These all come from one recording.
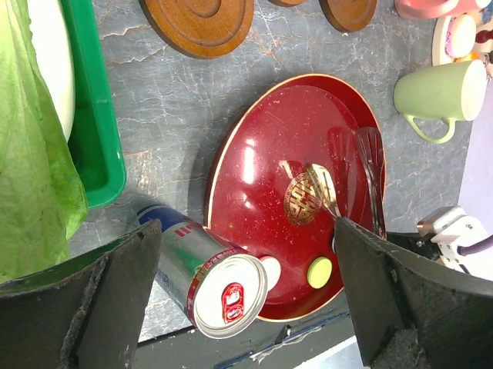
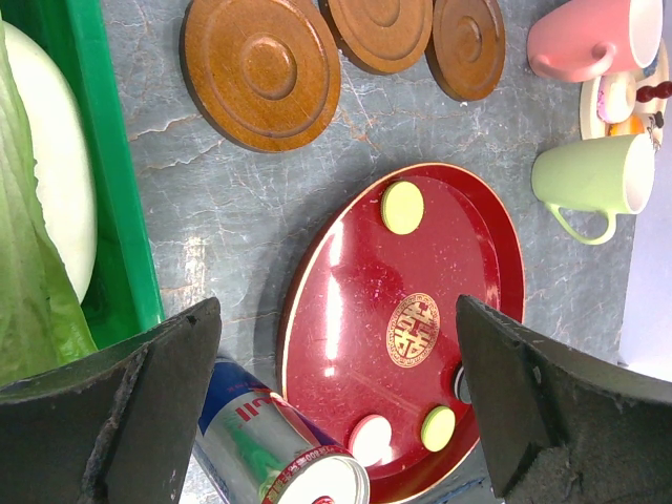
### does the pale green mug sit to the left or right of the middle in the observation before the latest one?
right

